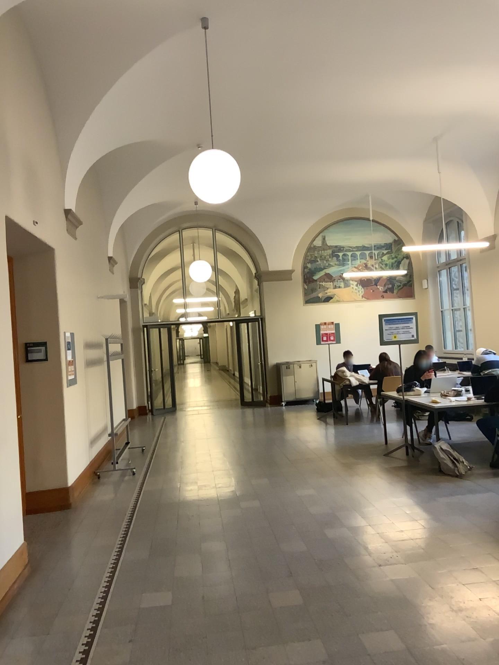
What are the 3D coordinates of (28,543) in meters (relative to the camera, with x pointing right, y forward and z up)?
(-1.77, 4.47, -1.76)

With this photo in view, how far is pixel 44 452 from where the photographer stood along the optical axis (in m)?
4.99

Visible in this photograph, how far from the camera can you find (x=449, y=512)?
4.70 m

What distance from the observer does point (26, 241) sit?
4785 mm

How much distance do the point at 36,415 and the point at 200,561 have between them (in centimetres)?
199

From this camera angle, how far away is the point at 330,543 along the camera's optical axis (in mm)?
4164

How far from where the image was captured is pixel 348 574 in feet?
11.8

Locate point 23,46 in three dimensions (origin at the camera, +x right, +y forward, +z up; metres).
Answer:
(-1.99, 4.89, 2.46)

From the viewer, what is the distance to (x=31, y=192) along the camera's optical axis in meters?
4.75

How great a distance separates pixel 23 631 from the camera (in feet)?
10.4

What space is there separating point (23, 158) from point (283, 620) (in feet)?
13.0

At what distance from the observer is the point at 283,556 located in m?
3.98

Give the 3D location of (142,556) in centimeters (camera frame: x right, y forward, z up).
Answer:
(-79, 413, -172)

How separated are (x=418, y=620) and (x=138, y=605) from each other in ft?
5.40

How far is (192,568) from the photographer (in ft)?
12.7
